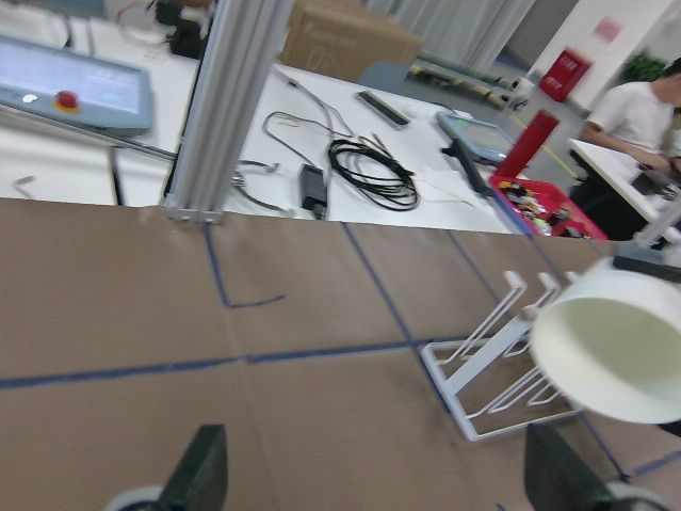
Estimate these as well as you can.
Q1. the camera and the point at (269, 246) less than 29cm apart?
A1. Nope.

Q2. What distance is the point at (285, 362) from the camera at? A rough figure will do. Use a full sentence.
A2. Looking through the camera, the point at (285, 362) is about 56cm away.

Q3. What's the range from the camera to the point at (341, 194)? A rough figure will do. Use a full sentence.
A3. The z-distance from the camera to the point at (341, 194) is 100cm.

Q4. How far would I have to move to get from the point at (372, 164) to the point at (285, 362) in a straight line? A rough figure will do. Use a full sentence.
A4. Measured in 3D, the distance from the point at (372, 164) to the point at (285, 362) is 68cm.

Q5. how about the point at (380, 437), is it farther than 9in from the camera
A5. Yep.

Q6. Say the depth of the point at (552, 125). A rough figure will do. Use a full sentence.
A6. The distance from the camera to the point at (552, 125) is 129cm.

